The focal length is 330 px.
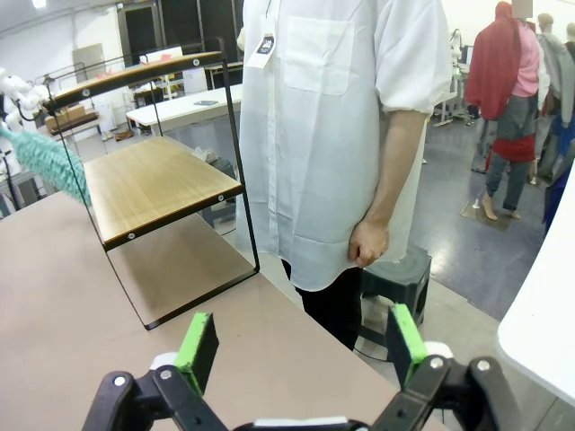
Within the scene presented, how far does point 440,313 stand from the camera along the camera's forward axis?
4.473 ft

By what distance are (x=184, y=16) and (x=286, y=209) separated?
7.863 metres

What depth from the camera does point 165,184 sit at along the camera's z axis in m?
0.471

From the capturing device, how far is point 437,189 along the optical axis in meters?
2.368

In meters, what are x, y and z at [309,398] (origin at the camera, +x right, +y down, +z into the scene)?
(0.025, 0.203, 0.337)

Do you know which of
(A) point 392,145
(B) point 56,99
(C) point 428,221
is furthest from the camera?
(C) point 428,221

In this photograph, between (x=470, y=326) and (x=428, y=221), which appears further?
(x=428, y=221)

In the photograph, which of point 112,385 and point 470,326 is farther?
point 470,326

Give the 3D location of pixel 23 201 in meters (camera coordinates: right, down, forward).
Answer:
(-1.946, -0.156, 1.811)

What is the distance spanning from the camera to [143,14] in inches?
211.34

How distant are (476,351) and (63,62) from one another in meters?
6.597

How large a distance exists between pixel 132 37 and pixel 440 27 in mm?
7034

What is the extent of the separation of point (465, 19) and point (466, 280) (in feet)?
12.472

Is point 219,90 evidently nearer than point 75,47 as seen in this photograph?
Yes

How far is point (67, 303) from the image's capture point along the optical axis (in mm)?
483

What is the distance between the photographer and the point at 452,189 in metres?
2.342

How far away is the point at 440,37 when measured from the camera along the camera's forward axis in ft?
1.331

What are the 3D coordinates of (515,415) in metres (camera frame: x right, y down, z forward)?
(0.066, 0.056, 0.065)

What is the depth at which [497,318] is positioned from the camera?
1.267 metres

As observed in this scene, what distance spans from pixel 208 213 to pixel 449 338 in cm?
174.5

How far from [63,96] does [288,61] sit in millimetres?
398

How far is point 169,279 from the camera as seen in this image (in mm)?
531

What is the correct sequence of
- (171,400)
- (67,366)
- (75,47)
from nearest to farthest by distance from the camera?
(171,400) < (67,366) < (75,47)
